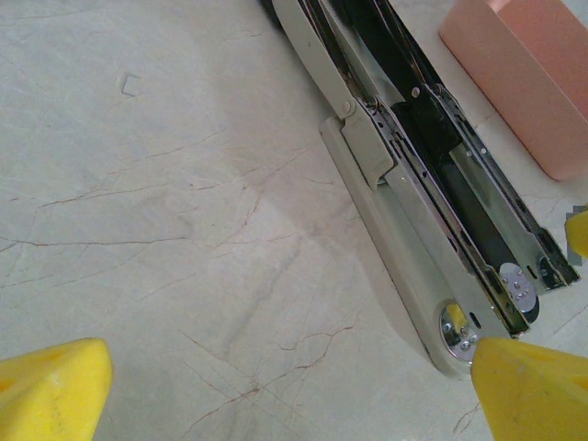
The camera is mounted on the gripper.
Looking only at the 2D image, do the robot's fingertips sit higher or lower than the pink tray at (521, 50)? In the 2D image, the robot's fingertips appear lower than the pink tray at (521, 50).
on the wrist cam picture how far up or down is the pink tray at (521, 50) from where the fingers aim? To line the gripper up with the pink tray in its own frame, it must move 71 millimeters up.
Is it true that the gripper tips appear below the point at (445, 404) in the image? No.
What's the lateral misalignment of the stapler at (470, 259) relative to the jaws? In the left-right direction, the stapler is displaced from the claw by 85 millimeters to the right.
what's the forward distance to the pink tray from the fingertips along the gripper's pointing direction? In the pointing direction, the distance still to close between the jaws and the pink tray is 217 millimeters.
